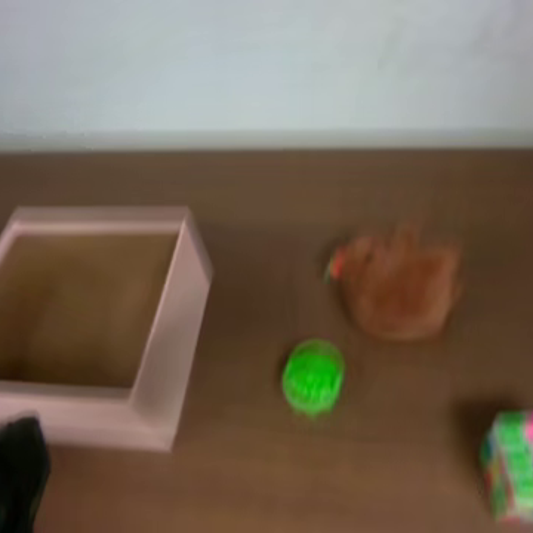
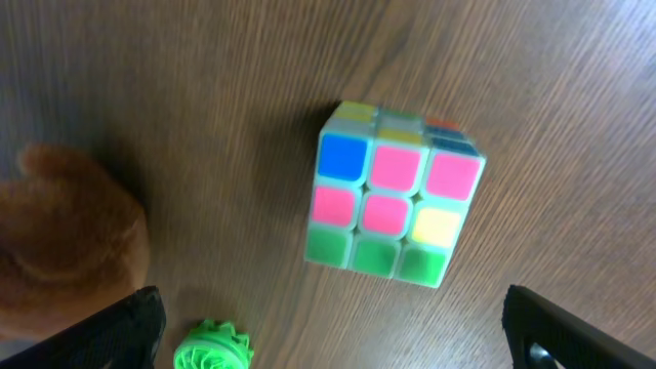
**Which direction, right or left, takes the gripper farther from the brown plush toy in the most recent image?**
right

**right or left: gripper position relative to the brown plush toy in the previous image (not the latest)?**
left

